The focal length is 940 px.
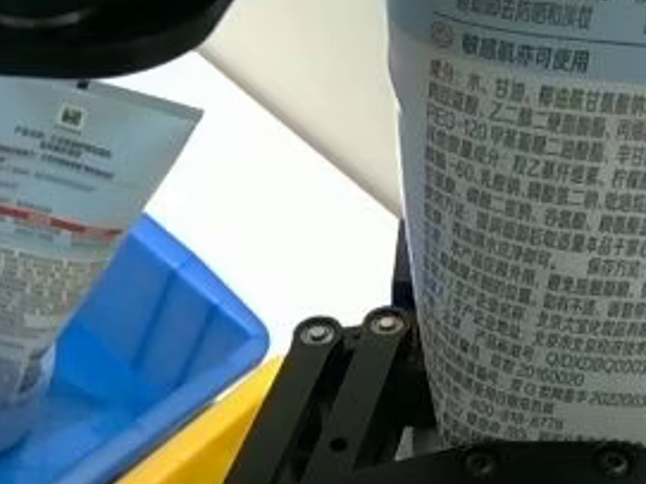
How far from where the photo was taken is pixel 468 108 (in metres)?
0.086

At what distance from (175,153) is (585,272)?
0.618 ft

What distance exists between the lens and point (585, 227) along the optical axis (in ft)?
0.295

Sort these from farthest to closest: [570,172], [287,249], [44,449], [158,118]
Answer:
[287,249], [44,449], [158,118], [570,172]

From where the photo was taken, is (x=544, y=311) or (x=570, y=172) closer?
(x=570, y=172)

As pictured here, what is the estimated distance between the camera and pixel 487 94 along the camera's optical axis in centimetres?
8.4

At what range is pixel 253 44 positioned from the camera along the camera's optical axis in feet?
1.979

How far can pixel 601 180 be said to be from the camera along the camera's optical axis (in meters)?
0.087

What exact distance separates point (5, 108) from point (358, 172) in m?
0.350

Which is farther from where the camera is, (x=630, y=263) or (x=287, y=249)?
(x=287, y=249)

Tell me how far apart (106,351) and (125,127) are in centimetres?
19.6

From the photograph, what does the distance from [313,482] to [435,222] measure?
4.6 centimetres

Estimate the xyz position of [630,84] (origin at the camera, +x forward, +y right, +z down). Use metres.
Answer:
(0.080, 0.027, -0.014)

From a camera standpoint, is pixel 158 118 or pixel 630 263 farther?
pixel 158 118

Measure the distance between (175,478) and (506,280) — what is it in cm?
25.2

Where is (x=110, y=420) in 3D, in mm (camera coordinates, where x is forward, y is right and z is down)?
(418, -86, 74)

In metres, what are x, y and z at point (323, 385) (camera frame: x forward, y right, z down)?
(0.151, 0.000, 0.022)

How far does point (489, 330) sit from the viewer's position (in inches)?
4.60

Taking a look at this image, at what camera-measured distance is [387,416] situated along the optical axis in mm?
145

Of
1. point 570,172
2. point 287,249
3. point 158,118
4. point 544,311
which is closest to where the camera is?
point 570,172

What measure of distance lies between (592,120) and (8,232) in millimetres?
220

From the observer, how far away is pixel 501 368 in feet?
0.394

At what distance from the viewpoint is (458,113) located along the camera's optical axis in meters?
0.087
